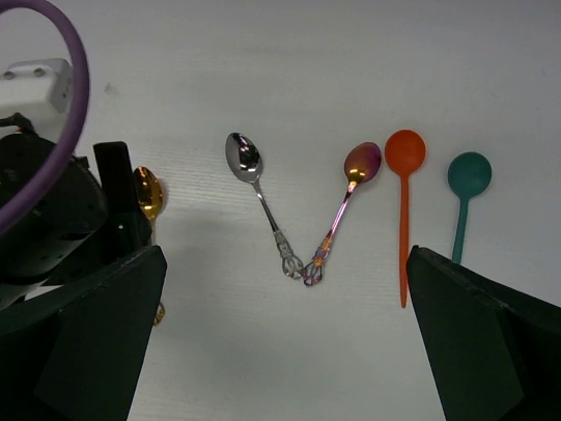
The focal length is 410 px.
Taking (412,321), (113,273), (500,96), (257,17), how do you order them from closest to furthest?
(113,273) → (412,321) → (500,96) → (257,17)

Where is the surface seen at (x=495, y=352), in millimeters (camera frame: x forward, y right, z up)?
(86, 45, -30)

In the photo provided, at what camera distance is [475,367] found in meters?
0.10

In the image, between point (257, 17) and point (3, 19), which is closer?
point (257, 17)

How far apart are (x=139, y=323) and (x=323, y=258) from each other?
0.29 m

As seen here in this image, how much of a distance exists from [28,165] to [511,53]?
1.538 feet

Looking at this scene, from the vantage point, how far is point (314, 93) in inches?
17.61

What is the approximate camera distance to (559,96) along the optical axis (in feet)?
1.37

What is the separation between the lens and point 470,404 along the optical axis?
99 mm

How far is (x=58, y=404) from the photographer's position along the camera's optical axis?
0.276 ft

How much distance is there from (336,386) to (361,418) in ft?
0.11

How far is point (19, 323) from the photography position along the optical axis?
7.8 centimetres

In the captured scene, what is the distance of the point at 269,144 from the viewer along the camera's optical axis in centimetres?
44.0

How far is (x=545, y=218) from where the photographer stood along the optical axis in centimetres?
39.2

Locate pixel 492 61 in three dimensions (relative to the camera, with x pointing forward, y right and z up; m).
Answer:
(0.433, 0.230, 0.161)

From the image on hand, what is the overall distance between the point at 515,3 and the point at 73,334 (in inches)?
21.22

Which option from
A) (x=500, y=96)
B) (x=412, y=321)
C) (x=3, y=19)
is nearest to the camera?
(x=412, y=321)

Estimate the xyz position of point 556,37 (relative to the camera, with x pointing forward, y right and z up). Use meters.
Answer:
(0.432, 0.300, 0.188)

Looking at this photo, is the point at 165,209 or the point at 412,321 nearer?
the point at 412,321

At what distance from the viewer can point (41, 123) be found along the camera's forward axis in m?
0.23

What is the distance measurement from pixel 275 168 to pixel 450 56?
0.752 feet

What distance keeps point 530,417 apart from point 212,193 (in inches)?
15.10

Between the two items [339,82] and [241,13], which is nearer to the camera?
[339,82]
